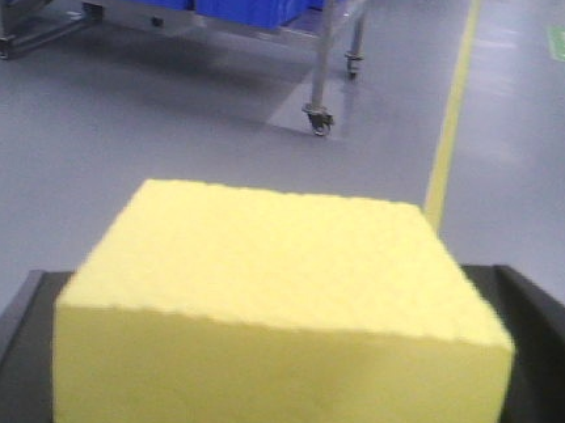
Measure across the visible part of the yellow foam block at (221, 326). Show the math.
Real span ≈ 5.4 cm
Edge pixels: (55, 326), (501, 326)
Apparent span = 501 − 55 = 446 px
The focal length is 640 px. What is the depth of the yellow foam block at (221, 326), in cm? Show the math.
Depth = focal length × real span / apparent span = 640 × 5.4 / 446 = 7.7 cm
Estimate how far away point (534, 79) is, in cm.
309.4
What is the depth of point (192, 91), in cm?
264.6
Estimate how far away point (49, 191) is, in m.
1.911
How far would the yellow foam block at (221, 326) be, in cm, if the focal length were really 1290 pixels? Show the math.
Depth = focal length × real span / apparent span = 1290 × 5.4 / 446 = 15.6 cm
